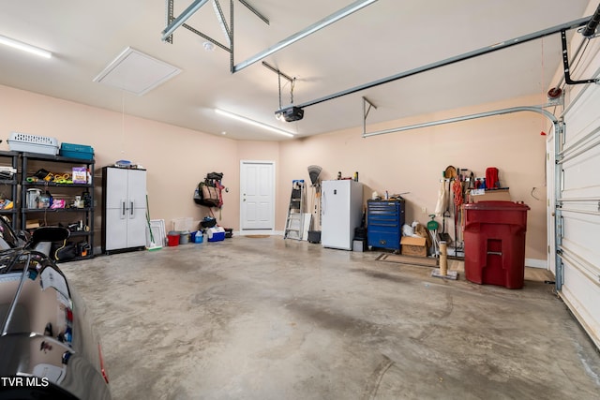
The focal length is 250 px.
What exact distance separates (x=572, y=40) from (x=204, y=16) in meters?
4.17

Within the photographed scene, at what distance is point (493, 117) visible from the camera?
457 centimetres

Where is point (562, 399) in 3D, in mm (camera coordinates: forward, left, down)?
(1415, -1513, 1153)

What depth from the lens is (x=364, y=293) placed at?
9.77 feet

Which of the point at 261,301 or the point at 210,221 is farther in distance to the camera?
the point at 210,221

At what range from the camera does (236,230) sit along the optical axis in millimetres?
7652

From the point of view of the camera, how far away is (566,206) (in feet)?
8.59

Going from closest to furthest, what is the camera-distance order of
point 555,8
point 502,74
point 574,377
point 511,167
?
point 574,377
point 555,8
point 502,74
point 511,167

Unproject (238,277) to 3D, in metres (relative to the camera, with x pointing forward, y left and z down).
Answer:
(3.55, 0.89, 1.13)

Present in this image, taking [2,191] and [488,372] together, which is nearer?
[488,372]

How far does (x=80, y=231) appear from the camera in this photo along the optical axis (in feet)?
14.8

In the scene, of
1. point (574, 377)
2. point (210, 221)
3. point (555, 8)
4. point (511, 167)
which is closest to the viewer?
point (574, 377)

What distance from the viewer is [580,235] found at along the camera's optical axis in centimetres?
229

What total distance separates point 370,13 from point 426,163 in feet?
11.8

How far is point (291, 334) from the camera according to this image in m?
2.06

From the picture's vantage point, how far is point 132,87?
4098 millimetres

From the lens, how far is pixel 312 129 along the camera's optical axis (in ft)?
21.6

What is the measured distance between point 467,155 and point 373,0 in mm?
4232

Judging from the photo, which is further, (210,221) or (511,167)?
(210,221)

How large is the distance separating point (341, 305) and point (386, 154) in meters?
4.21

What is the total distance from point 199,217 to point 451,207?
6246 millimetres

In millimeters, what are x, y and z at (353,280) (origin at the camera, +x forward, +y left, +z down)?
(3467, -762, 1140)

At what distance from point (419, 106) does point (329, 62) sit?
2436mm
